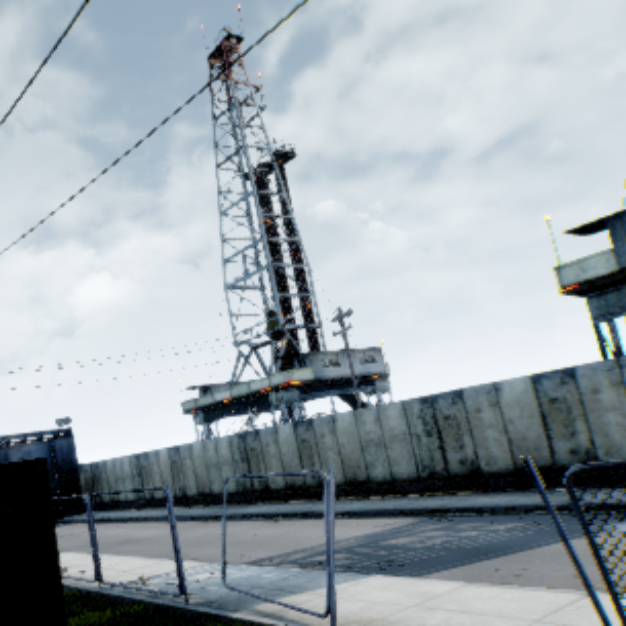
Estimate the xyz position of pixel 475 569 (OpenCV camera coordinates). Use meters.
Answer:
(2.81, 4.76, 12.61)

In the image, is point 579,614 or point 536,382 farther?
point 536,382

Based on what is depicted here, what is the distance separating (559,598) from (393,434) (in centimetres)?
1604

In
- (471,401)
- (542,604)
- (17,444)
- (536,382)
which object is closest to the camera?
(542,604)

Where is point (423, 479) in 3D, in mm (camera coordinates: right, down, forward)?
(3692, 6084, 24511)

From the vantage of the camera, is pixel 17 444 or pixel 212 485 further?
pixel 17 444

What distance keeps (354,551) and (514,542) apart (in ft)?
11.8

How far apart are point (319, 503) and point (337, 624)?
57.9ft

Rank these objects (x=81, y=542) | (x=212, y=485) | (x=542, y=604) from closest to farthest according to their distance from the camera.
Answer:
1. (x=542, y=604)
2. (x=81, y=542)
3. (x=212, y=485)

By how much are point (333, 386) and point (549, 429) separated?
91.2ft

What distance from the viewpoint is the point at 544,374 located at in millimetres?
21491

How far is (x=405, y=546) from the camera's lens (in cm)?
1578

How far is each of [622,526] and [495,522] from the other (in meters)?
3.29

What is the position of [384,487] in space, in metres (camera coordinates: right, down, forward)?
(2.47, 6.76, 25.68)

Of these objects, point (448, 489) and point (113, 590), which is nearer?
point (113, 590)

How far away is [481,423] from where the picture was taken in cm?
2294

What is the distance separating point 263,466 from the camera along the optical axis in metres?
30.7

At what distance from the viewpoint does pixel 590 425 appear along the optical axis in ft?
67.5

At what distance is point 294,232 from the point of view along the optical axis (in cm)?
5328

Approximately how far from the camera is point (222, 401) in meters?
47.2

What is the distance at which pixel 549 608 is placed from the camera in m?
9.02

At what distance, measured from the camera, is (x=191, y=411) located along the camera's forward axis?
5007cm

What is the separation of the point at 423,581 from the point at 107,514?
108 feet
